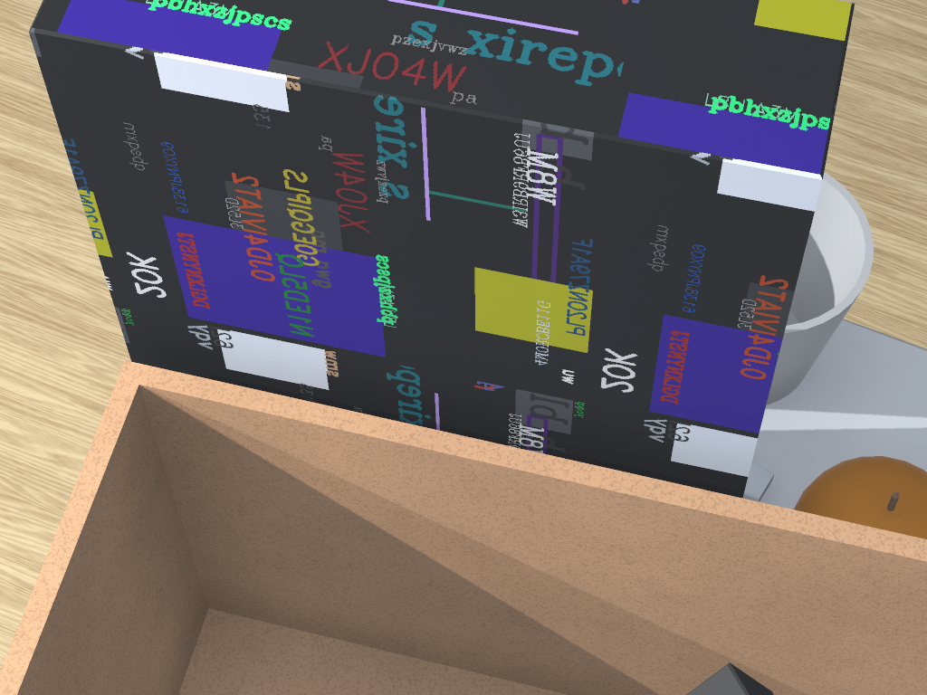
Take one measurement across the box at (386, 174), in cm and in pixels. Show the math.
Actual size ≈ 19.1 cm
Opposite edges: (54, 113), (804, 251)
Apparent size = √((804 - 54)² + (251 - 113)²) = 763 px
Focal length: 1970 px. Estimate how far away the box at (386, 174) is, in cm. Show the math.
Distance from the camera = focal length × actual size / apparent size = 1970 × 19.1 / 763 = 49.3 cm
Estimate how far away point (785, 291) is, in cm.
48.8
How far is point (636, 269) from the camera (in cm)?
49.5
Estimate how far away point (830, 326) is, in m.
0.71
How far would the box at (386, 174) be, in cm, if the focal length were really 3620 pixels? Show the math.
Distance from the camera = focal length × actual size / apparent size = 3620 × 19.1 / 763 = 90.6 cm
